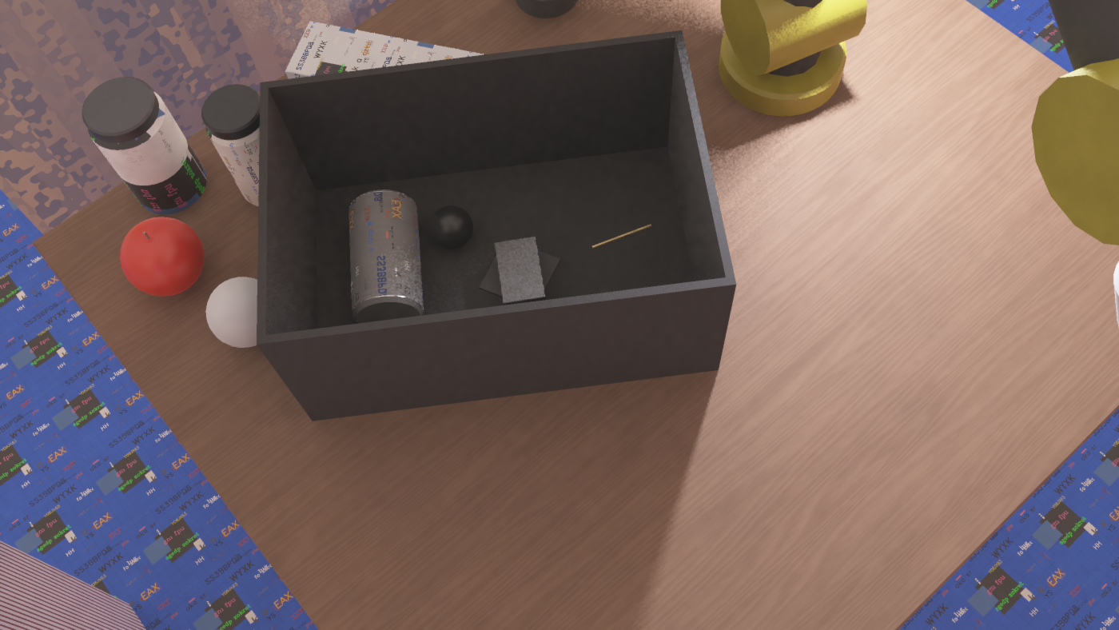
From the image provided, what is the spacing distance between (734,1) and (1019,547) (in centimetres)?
116.9

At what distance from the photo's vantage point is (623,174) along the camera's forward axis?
109.1 centimetres

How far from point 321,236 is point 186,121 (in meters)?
0.556

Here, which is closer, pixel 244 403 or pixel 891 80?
pixel 244 403

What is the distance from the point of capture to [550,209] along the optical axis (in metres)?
1.076

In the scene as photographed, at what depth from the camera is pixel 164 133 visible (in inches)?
39.76

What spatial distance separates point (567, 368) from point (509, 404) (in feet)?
0.242

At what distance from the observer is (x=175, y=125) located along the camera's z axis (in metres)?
1.034

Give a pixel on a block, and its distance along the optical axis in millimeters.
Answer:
(519, 271), 1009 millimeters

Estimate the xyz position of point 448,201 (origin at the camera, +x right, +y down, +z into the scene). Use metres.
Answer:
(-0.113, -0.115, 1.087)

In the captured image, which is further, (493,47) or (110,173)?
(110,173)

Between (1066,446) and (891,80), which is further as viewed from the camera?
(891,80)

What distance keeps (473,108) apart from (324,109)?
13.8 cm

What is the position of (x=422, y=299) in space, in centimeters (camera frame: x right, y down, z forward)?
(-12.8, -1.5, 100.0)

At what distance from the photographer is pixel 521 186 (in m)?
1.090

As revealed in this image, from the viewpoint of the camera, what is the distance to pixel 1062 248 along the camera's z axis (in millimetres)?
1031

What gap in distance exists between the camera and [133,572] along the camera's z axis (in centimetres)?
183.6

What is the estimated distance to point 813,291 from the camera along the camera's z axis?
1.024m
